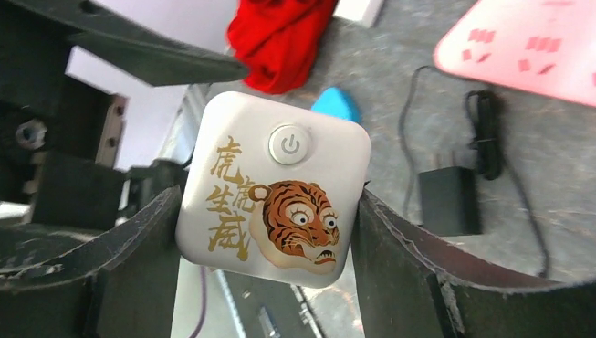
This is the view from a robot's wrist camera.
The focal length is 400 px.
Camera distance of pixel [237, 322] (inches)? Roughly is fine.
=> 20 inches.
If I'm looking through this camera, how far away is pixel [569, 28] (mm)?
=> 234 millimetres.
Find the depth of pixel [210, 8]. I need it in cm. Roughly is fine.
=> 69 centimetres.
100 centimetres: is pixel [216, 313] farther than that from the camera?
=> No.
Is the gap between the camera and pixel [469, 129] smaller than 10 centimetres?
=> No.
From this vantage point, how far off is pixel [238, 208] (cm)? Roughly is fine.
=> 12 centimetres.
